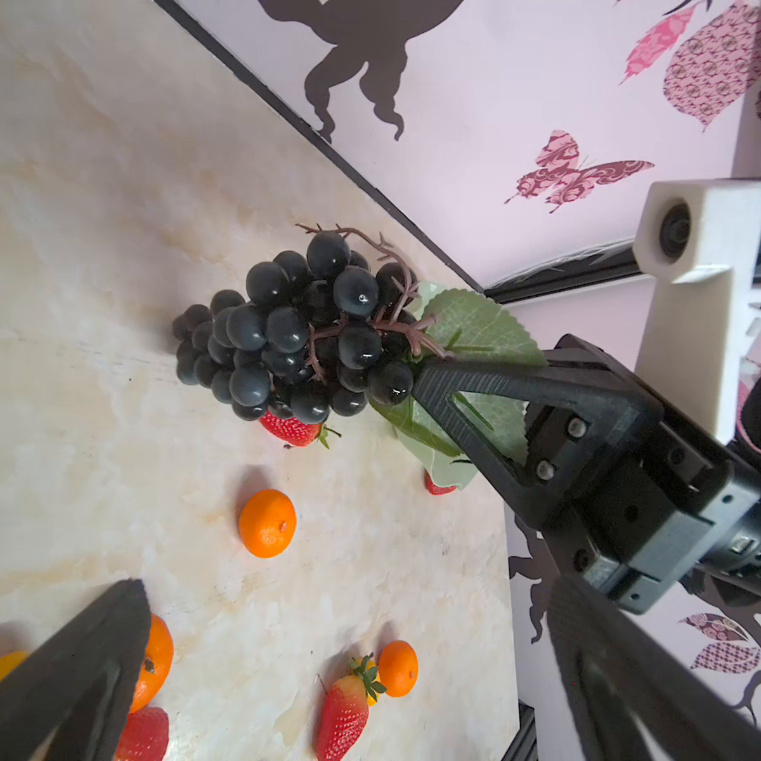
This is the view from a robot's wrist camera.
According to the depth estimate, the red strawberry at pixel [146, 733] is 22 centimeters from the camera.
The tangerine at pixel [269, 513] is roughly 4 centimeters across.
